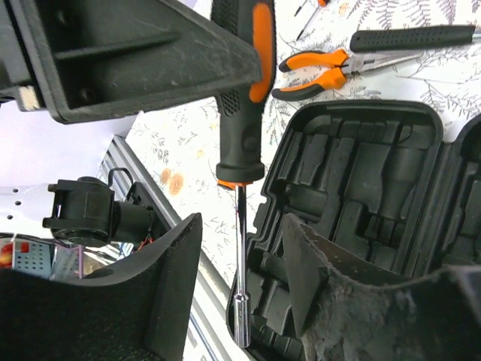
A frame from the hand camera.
If a flash went off at the camera, which object would its light reach last, the pliers at pixel x=344, y=67 or the orange-and-black screwdriver at pixel x=249, y=19?

the pliers

Which side of the image centre is crowded by the pliers at pixel x=344, y=67, right or left?

right

In a nearest-first ordering of the orange-and-black screwdriver at pixel x=249, y=19 and the pliers at pixel x=344, y=67 by distance from the camera, would placing the pliers at pixel x=344, y=67 first be wrong or correct?

wrong

